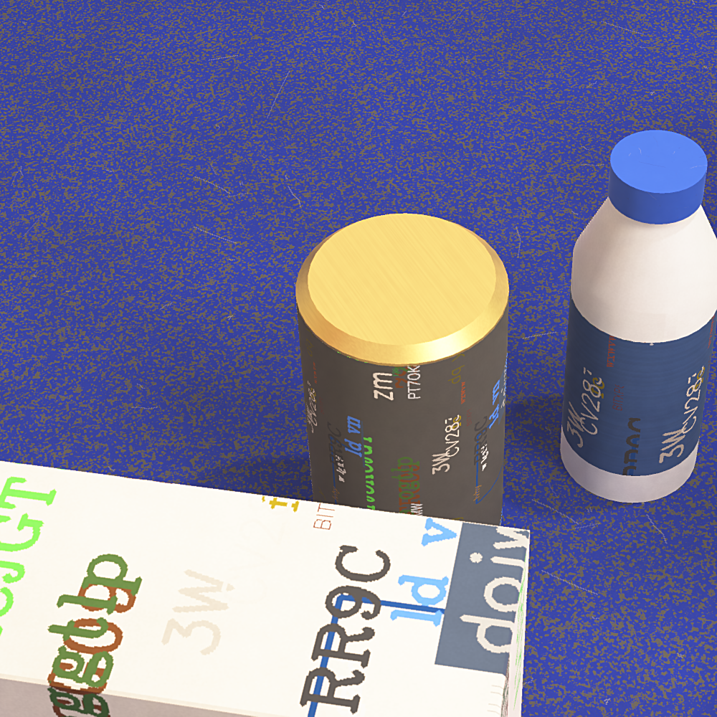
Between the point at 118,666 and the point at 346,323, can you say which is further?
the point at 346,323

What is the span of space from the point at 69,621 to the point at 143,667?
0.023 meters

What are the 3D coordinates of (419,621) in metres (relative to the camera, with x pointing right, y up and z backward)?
(0.014, -0.062, -0.436)

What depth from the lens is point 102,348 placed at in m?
0.726

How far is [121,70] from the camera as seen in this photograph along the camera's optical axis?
2.775 feet

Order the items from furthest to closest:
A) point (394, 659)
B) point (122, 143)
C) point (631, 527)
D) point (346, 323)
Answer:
point (122, 143) > point (631, 527) > point (346, 323) > point (394, 659)

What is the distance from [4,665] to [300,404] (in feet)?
0.926

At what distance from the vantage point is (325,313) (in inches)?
22.17

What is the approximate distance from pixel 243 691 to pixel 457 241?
0.663 ft

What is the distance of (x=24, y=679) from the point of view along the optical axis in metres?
0.430

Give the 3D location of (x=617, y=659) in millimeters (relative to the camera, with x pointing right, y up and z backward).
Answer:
(86, -100, -619)

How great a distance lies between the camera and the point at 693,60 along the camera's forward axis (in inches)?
32.90

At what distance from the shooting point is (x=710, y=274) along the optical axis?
0.598 metres

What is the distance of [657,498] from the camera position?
2.181 ft

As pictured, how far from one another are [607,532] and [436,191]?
0.625 feet

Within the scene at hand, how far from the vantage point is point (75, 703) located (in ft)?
1.419

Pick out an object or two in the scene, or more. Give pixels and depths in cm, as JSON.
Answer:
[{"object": "bottle", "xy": [641, 324], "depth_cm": 59.8}]

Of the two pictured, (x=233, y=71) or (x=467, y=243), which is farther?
(x=233, y=71)
